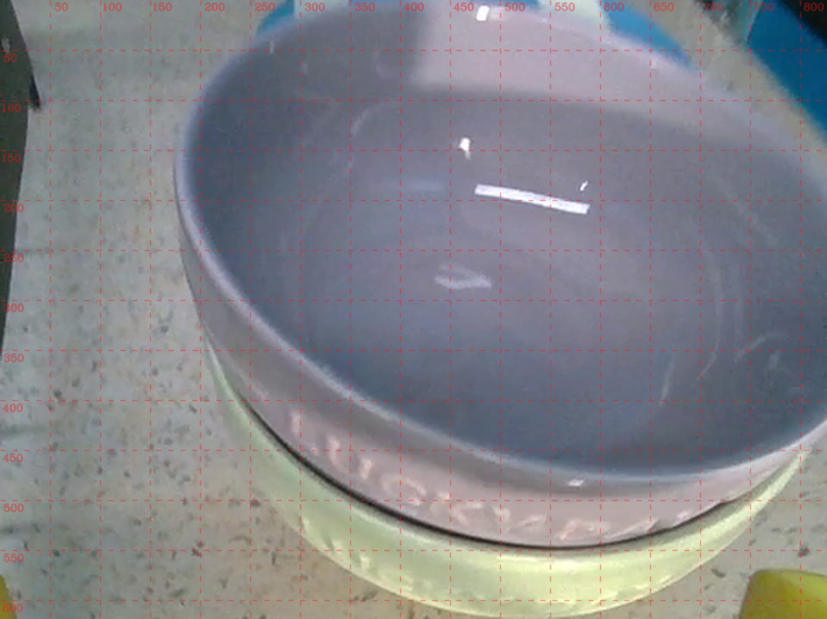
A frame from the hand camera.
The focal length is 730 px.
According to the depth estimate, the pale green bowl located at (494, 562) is 0.137 m from the camera.
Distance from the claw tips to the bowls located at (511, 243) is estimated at 0.148 m.
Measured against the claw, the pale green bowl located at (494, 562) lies right.
